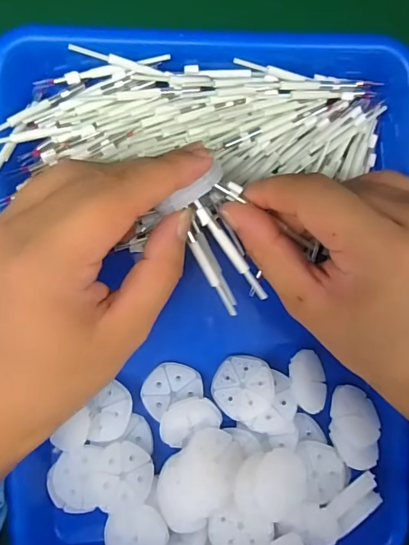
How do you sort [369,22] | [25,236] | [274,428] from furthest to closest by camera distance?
1. [369,22]
2. [274,428]
3. [25,236]

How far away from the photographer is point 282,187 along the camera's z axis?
20.1 centimetres

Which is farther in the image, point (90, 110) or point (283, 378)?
point (283, 378)

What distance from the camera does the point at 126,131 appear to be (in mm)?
248

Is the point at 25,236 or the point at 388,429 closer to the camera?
the point at 25,236

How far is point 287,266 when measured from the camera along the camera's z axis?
212mm

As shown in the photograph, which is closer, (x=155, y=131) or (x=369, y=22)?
(x=155, y=131)

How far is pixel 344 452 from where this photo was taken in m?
0.28

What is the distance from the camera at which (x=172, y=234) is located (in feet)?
0.66

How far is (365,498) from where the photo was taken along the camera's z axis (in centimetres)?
28.2

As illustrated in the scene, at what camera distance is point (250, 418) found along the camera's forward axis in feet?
0.89

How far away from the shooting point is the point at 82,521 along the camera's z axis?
0.29 metres

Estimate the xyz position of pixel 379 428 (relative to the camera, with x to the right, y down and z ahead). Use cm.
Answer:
(11.3, 10.1, 28.5)

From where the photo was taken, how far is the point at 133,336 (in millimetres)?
200

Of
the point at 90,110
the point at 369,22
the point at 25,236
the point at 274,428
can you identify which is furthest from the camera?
the point at 369,22

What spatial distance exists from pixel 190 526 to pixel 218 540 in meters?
0.02

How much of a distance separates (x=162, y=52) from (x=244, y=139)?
0.07 m

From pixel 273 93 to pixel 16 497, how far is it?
0.29 m

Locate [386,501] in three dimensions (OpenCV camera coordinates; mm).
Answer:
(119, 149, 287)

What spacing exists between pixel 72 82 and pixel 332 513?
0.980ft

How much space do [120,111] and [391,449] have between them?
26.6cm

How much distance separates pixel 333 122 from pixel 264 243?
0.11 m

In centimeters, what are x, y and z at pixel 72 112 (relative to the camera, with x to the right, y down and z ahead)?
(-7.2, -8.8, 24.3)
